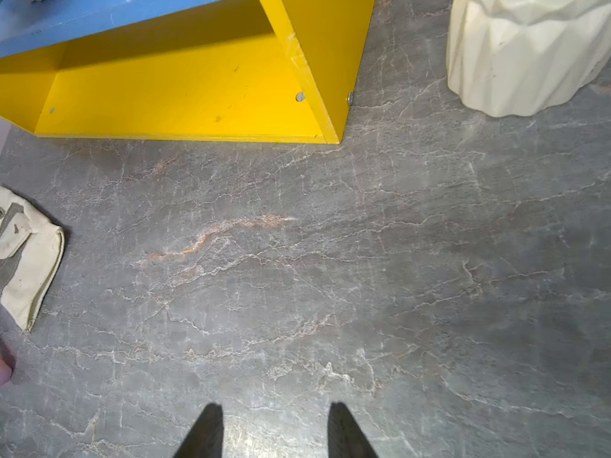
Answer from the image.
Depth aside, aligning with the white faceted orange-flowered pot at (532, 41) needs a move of 13.3 cm to the right and 10.8 cm up.
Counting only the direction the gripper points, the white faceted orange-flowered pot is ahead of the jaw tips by 12.3 cm.
